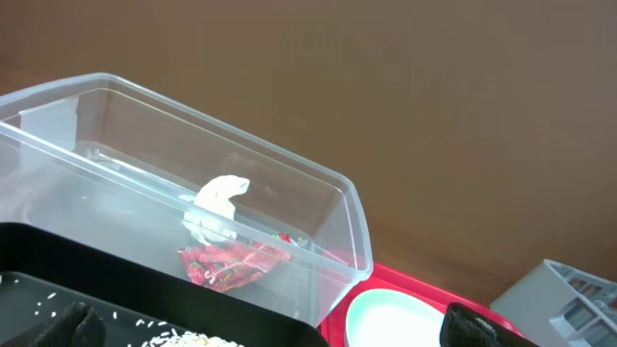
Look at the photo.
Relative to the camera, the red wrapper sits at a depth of 276mm.
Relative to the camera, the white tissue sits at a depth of 378mm.
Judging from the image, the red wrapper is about 72mm long.
